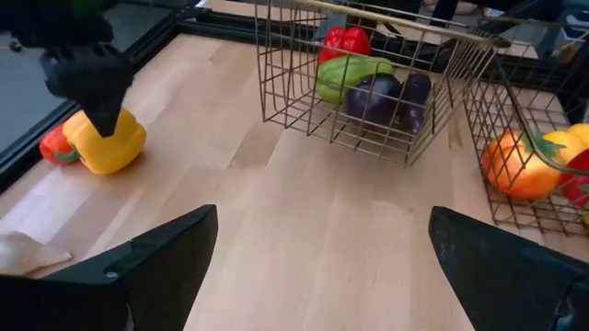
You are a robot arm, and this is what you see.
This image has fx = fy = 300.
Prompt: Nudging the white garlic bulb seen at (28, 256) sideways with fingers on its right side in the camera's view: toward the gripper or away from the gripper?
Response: away from the gripper

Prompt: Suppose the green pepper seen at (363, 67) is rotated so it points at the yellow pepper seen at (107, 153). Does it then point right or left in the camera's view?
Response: left

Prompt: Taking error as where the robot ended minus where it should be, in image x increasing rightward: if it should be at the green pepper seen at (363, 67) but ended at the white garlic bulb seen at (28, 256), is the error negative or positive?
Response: negative

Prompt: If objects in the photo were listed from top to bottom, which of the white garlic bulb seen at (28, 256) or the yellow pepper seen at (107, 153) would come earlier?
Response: the yellow pepper

